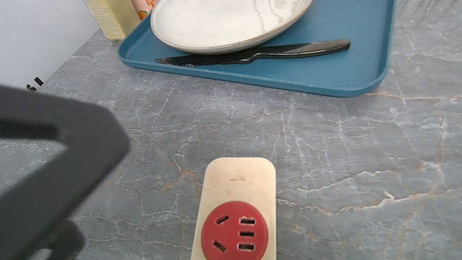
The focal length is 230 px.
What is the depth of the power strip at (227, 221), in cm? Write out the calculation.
Real size: about 4.6 cm
Edge pixels: (196, 222), (275, 221)
Size in pixels = sqrt((275 - 196)^2 + (222 - 221)^2) = 79 px
Distance from the camera = focal length * real size / size in pixels = 230 * 4.6 / 79 = 13.4 cm
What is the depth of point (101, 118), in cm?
6.5
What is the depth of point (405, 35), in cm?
23.7
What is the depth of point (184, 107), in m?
0.238
